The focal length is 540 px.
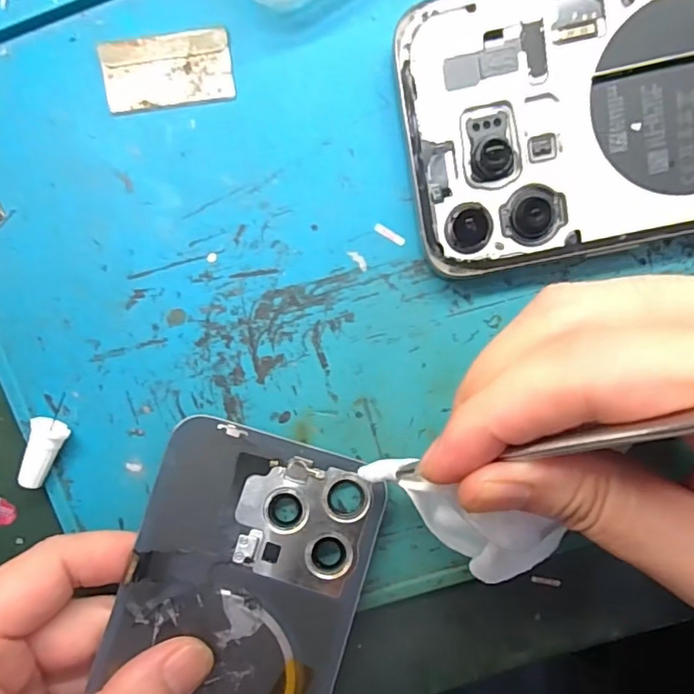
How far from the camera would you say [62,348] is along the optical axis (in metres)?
0.180

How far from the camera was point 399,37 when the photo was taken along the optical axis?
17.0cm

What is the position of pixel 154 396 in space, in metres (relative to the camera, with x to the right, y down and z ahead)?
(-0.065, 0.018, 0.180)

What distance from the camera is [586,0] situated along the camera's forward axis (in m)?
0.168

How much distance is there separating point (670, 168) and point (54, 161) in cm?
18.6

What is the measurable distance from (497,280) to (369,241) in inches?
1.69

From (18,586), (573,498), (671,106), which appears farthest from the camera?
(671,106)

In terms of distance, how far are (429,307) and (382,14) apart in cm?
8.6

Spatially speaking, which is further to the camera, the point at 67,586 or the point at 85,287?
the point at 85,287

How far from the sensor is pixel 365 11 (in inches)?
7.01

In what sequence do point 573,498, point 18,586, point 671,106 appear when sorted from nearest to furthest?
point 573,498 → point 18,586 → point 671,106

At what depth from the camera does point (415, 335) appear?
179 mm

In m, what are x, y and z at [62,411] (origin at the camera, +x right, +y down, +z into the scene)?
(-0.096, 0.023, 0.179)

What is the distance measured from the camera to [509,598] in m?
0.181

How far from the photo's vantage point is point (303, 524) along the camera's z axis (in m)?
0.170

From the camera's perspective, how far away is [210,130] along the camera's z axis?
0.179 metres

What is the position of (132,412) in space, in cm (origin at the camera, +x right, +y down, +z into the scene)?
(-7.3, 2.3, 18.0)

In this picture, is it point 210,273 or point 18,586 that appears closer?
point 18,586

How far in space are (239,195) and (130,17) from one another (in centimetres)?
5.8

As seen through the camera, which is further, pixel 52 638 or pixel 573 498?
pixel 52 638

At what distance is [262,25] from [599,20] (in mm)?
96

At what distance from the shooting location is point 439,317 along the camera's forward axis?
7.05 inches

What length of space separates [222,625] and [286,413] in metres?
0.072
